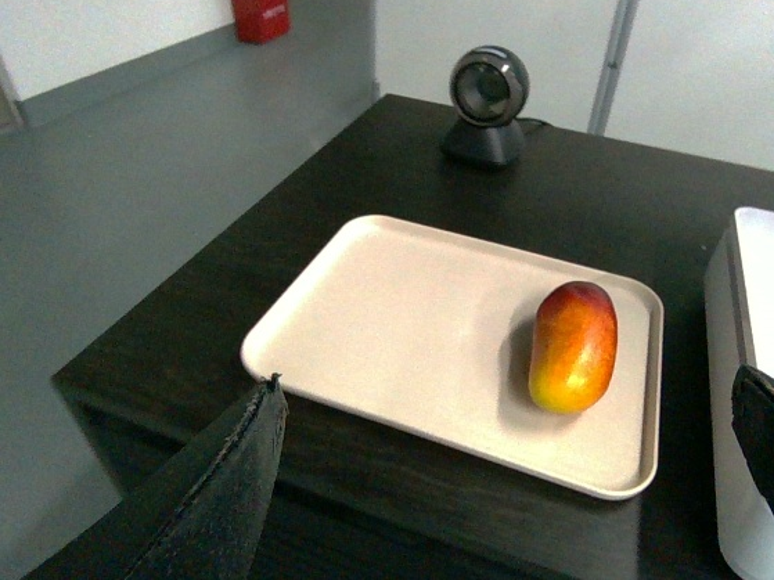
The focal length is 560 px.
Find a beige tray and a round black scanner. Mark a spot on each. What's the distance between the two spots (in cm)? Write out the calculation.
Beige tray: at (403, 317), depth ≈ 45.9 cm
Round black scanner: at (488, 103), depth ≈ 63.6 cm
Gap in the image plane ≈ 24.1 cm
Depth gap = 63.6 − 45.9 = 17.7 cm
Straight-line distance = √(gap in the image plane² + depth gap²) = √(24.1² + 17.7²) = 29.9 cm
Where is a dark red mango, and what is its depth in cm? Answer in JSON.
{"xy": [575, 346], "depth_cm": 37.7}
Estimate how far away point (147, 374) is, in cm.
40.0
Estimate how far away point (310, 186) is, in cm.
61.2
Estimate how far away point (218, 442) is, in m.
0.08
